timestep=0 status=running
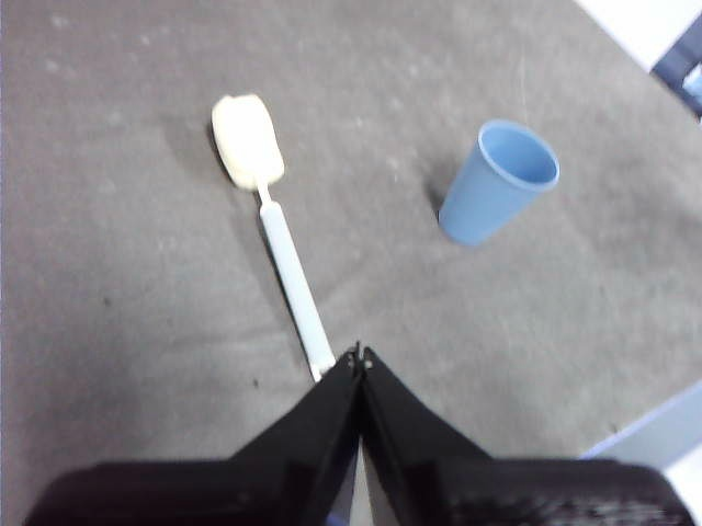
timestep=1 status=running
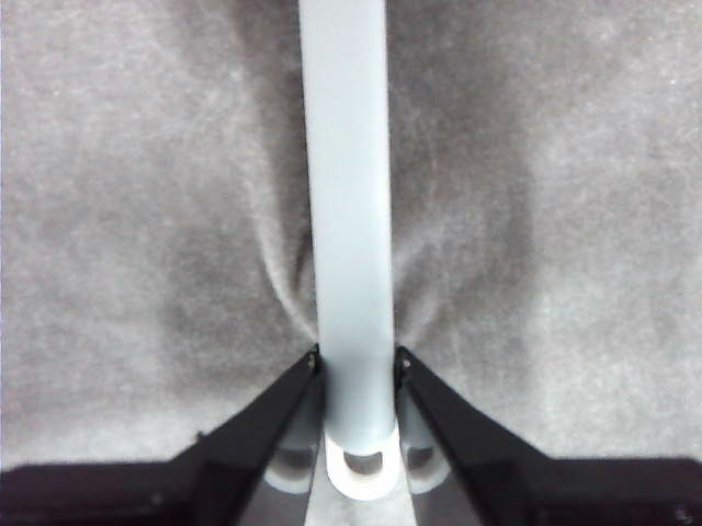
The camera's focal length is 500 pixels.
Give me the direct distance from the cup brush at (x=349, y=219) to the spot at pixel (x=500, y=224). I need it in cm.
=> 4.3 centimetres
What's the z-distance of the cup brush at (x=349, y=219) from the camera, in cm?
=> 11.3 centimetres
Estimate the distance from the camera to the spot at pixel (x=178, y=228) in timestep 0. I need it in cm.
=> 41.3 centimetres
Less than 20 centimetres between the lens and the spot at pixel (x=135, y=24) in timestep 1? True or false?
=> True
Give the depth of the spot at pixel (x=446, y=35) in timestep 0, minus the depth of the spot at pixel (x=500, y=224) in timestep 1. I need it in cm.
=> 62.3 centimetres
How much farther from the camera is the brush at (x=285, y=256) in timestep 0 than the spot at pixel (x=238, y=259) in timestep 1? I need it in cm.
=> 28.4 centimetres
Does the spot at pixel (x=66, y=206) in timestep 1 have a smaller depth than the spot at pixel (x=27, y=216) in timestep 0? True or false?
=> True
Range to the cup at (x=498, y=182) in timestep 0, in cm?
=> 42.8 centimetres
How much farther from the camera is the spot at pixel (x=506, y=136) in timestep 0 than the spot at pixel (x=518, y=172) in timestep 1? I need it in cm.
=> 33.3 centimetres
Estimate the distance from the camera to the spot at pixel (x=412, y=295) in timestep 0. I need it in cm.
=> 45.5 centimetres
